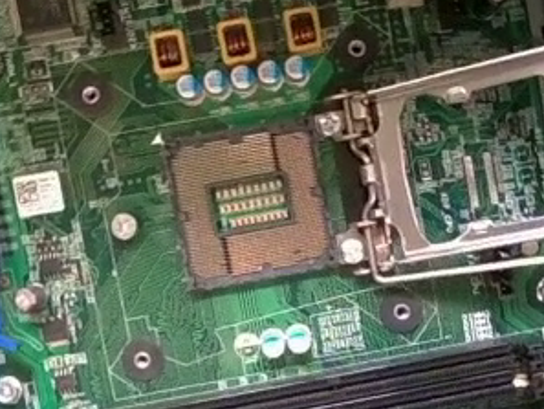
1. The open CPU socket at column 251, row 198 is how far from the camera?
0.206 m.
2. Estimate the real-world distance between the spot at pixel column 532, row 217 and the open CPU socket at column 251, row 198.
0.080 m.
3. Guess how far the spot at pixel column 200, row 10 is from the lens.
0.209 m.
